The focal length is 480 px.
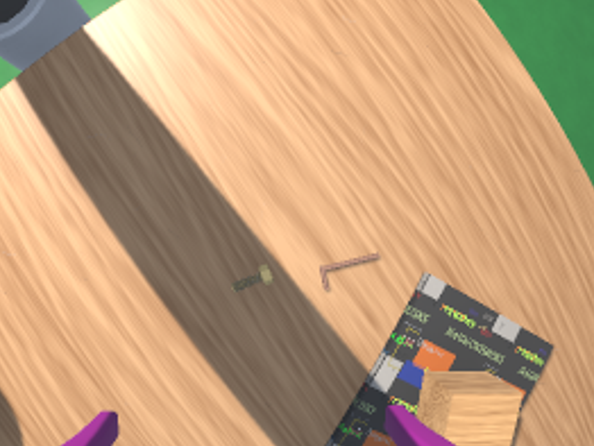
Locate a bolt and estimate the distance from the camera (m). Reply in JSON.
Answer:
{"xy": [255, 279], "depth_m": 0.334}

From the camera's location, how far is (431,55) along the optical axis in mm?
359

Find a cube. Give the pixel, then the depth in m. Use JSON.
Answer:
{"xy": [470, 413], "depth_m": 0.290}

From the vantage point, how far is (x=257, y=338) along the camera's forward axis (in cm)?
34.4

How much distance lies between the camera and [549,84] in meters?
1.087

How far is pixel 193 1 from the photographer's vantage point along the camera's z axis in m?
0.341

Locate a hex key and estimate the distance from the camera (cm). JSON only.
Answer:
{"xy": [343, 263], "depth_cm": 34.7}

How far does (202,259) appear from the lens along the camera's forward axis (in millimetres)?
340

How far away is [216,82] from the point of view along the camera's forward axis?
0.342m

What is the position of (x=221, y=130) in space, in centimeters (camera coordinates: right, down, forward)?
(-5.5, -6.8, 34.2)

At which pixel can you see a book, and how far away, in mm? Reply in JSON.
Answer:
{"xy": [395, 376], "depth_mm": 341}

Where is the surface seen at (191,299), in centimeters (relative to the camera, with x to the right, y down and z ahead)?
(-7.6, 5.6, 33.9)

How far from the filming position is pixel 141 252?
33.6cm

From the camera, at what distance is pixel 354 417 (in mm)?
338
